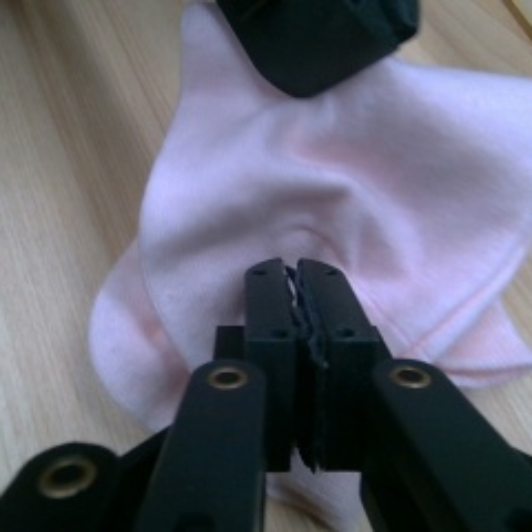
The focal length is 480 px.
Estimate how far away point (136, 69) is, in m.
0.148
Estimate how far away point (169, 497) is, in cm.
4.5
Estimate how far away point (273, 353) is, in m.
0.066
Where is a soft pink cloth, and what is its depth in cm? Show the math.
Position in the image: (382, 178)
Edge pixels: (143, 207), (499, 292)
Apparent size = √((499 − 143)² + (292 − 207)²) = 366 px
Real size ≈ 7.1 cm
Distance from the camera = focal length × real size / apparent size = 480 × 7.1 / 366 = 9.3 cm
